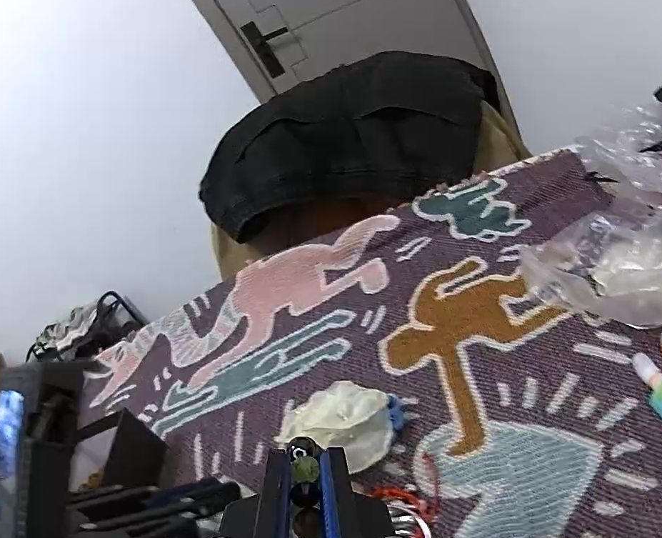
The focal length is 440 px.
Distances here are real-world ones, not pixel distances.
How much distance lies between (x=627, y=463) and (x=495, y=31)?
62.43 inches

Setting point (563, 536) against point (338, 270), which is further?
point (338, 270)

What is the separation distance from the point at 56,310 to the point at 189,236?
2.799ft

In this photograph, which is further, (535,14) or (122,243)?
(122,243)

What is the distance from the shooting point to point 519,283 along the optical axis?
33.2 cm

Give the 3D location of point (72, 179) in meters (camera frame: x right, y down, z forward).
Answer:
(-1.082, -0.429, 1.631)

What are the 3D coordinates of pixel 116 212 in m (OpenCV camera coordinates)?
(-0.909, -0.273, 1.727)

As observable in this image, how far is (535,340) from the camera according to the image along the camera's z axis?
0.921ft

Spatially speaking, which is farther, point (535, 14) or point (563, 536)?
point (535, 14)

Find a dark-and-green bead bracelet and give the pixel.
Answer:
(306, 489)

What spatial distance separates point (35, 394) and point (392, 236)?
1.245ft

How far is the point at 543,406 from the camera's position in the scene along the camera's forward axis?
0.777 feet

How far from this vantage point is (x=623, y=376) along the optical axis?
22.3 cm

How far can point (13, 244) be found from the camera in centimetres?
171.8

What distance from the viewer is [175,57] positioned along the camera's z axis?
1.462 metres

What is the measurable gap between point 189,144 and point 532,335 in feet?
5.286

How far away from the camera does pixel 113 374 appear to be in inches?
21.43

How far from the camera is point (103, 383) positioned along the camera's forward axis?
541mm
